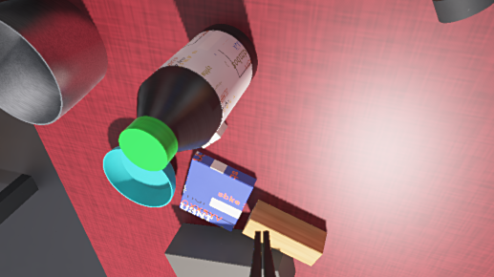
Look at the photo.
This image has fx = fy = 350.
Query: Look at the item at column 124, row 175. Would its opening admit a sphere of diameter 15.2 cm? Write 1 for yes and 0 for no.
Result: 0
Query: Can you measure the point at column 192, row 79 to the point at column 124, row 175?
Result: Approximately 24.5 cm.
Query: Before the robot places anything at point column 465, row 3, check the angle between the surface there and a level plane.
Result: Approximately 3 degrees.
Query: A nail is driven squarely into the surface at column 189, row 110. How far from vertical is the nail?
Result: Approximately 61 degrees.
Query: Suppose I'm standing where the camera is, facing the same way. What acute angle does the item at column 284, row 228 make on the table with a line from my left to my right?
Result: Approximately 18 degrees.
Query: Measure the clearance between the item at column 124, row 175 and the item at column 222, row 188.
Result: Approximately 1.0 cm.
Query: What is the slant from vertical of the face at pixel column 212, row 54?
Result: Approximately 0 degrees.
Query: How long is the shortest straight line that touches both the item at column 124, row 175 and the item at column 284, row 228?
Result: Approximately 8.7 cm.
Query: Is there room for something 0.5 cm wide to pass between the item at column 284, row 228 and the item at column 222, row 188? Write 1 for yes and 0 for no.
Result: 1
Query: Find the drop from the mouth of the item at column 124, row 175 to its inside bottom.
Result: Approximately 2.2 cm.
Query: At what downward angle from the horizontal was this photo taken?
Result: Approximately 50 degrees.
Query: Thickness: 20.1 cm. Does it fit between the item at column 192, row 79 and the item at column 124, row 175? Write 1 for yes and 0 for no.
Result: 0
